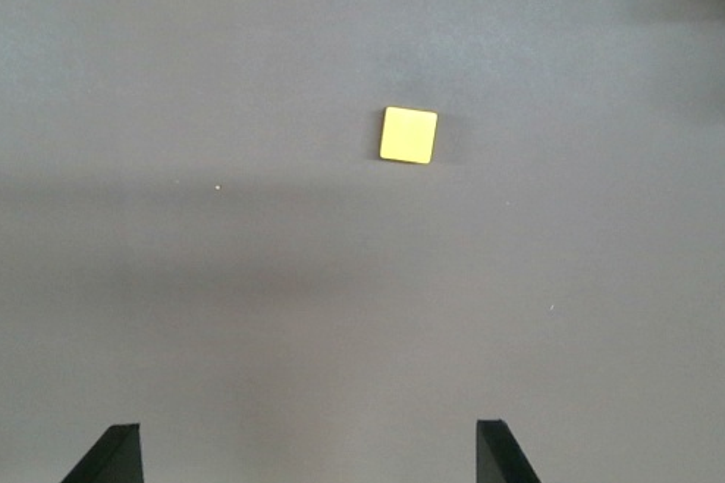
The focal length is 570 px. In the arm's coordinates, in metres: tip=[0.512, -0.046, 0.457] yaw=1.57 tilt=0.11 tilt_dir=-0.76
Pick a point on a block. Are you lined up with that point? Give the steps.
Block: pixel (408, 135)
Spot straight below the gripper: (365, 196)
Offset right in the picture ≈ 0.045 m
Offset up in the picture ≈ 0.067 m
Picture right, in the arm's axes = (cos(yaw), sin(yaw)) = (cos(1.57), sin(1.57)) = (0.001, 1.000)
Picture up, in the arm's axes = (-sin(yaw), cos(yaw)) = (-1.000, 0.001)
Move = offset right · picture right + offset up · picture up = 0.045 · (0.001, 1.000) + 0.067 · (-1.000, 0.001) = (-0.067, 0.045) m
Goal = tip + move = (0.512, -0.046) + (-0.067, 0.045) = (0.445, -0.001) m
Distance to move = √((-0.067)² + 0.045²) = 0.081 m
Lined up (within 0.02 m)? 0.081 ≥ 0.02, so no
